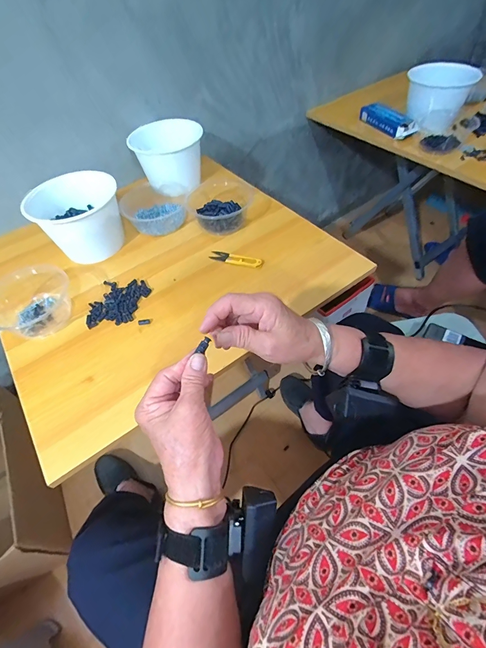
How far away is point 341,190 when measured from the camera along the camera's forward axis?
1.187m

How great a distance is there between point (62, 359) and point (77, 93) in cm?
51.5

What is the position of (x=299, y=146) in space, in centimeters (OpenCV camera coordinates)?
(17.2, -53.9, 98.5)

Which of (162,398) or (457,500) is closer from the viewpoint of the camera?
(457,500)

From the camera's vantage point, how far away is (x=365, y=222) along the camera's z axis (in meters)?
1.259

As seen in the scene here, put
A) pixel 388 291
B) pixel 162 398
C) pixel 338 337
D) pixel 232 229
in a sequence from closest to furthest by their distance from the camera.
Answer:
pixel 162 398
pixel 338 337
pixel 232 229
pixel 388 291

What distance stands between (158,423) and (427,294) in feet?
2.894

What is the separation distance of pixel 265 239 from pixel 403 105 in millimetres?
508

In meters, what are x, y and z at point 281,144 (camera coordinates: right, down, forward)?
(0.112, -0.529, 0.955)

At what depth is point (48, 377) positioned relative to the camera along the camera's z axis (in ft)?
1.555

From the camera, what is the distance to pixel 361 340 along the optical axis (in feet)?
1.053

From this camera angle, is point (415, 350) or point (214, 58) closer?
point (415, 350)

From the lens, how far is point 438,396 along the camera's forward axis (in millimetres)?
327

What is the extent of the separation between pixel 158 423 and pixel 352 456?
21.6 centimetres

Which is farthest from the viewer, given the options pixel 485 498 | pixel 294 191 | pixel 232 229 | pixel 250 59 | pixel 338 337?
pixel 294 191

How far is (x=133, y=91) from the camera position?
66.7 centimetres

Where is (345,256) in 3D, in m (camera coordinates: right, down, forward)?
(0.180, -0.119, 0.572)

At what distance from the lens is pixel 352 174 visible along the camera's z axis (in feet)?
3.705

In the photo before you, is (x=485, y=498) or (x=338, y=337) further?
(x=338, y=337)

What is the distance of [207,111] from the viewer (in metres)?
0.759

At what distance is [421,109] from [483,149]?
15.3 cm

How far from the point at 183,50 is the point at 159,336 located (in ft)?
1.916

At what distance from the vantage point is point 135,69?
0.642 m
